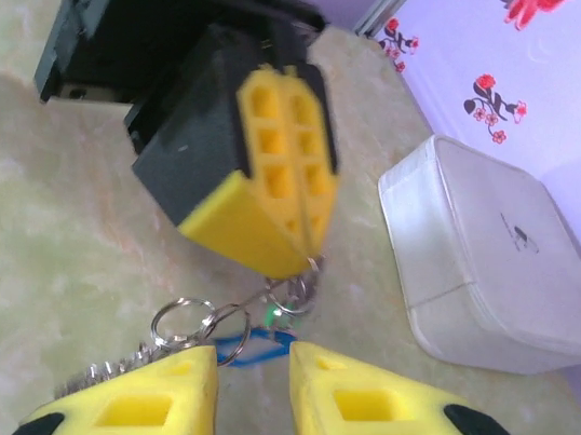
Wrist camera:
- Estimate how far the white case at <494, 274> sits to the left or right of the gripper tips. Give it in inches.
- right 9.7 in
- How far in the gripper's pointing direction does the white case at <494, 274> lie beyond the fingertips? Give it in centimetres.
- 27.9 cm
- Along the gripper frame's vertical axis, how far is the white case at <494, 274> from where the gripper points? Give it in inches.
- down 6.8 in
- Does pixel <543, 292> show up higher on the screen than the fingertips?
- yes
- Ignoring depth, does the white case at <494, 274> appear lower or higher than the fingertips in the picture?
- higher
